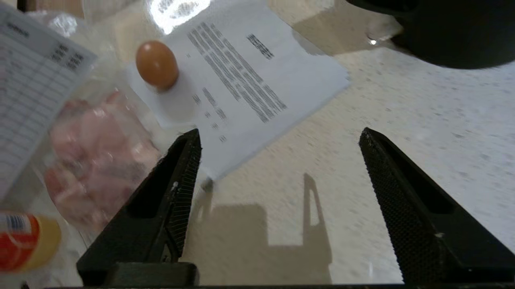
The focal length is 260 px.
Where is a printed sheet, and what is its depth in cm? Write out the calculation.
Position in the image: (258, 76)
Endpoints: (167, 127), (294, 32)
Size in pixels = √((294 - 167)² + (127 - 32)²) = 159 px
Physical size ≈ 16.3 cm
Depth = focal length × physical size / size in pixels = 260 × 16.3 / 159 = 26.7 cm
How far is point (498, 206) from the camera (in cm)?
17.9
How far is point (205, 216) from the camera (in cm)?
23.0
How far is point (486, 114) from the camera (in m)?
0.199
